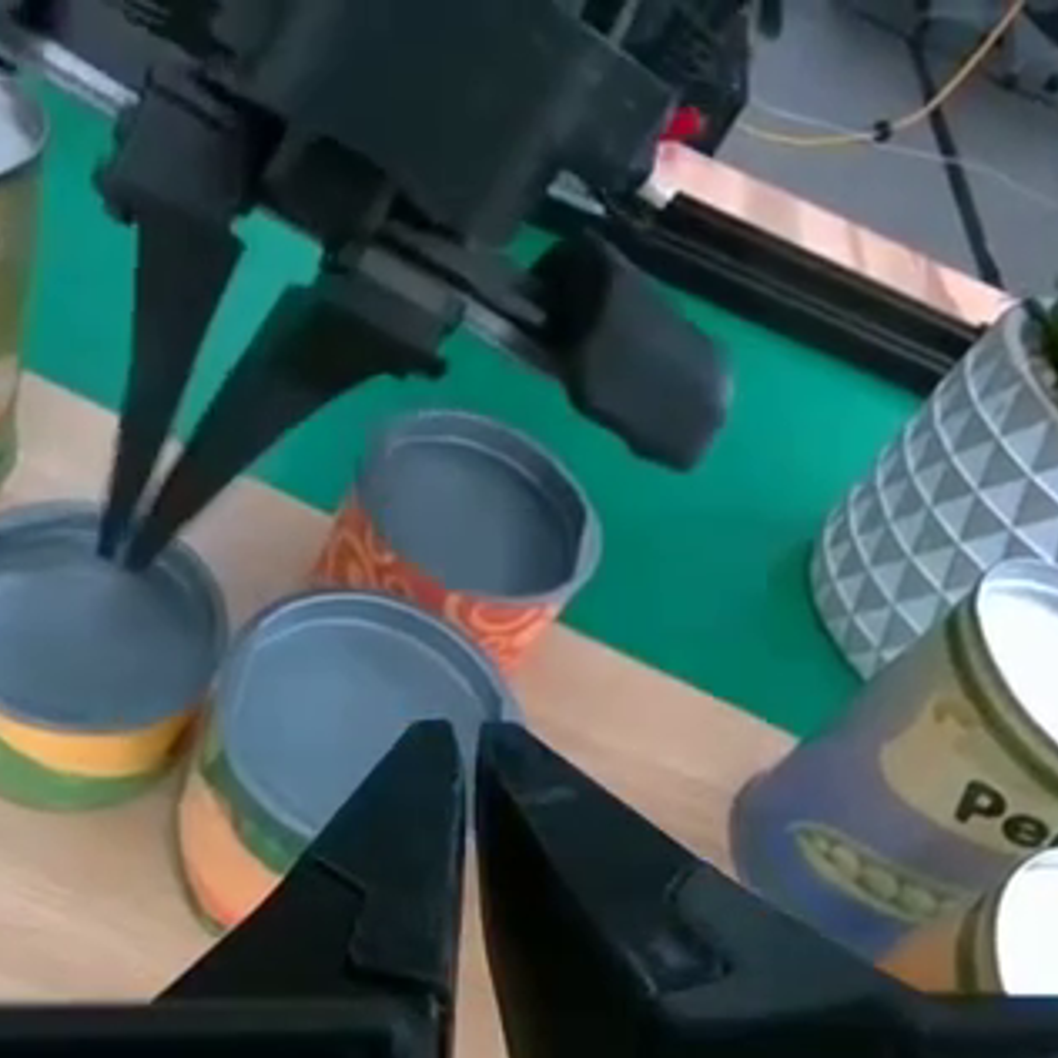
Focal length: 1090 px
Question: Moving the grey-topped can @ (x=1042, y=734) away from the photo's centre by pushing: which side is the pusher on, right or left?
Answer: Left

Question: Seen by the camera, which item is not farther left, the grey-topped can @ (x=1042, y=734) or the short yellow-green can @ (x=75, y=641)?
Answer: The grey-topped can

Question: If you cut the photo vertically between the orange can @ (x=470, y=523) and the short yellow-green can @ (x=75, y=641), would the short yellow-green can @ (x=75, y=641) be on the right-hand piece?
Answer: No

